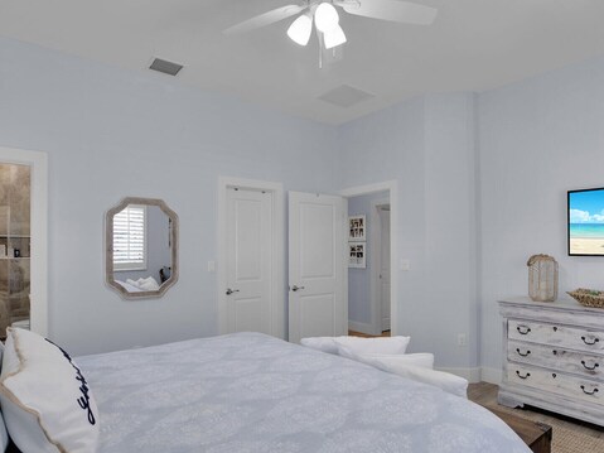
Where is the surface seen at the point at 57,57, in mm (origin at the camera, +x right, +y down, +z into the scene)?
(-1866, -1289, 3337)

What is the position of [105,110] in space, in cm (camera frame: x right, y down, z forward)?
(-160, -94, 353)

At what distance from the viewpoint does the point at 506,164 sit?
3791 mm

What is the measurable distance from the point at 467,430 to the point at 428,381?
0.46 metres

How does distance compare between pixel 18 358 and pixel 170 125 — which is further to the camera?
pixel 170 125

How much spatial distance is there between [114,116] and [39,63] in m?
0.59

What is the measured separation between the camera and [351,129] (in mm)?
4863

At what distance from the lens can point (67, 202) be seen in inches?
131

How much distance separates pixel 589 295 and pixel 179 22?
337 centimetres

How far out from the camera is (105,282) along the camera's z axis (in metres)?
3.45

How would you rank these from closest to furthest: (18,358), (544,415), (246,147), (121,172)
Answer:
(18,358) < (544,415) < (121,172) < (246,147)

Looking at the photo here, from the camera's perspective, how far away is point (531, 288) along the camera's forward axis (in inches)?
131

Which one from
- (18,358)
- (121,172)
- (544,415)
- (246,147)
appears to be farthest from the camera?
(246,147)

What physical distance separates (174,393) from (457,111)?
355 centimetres

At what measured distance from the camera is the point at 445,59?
332 centimetres

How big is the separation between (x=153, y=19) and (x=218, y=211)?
173 centimetres

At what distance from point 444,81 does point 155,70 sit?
2516 millimetres

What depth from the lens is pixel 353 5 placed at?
2204 mm

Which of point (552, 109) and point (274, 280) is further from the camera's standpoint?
point (274, 280)

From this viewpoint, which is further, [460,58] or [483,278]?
[483,278]

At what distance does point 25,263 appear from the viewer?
529 centimetres

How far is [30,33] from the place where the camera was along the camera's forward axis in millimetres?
3085

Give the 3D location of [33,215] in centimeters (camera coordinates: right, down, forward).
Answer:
(-196, -8, 317)
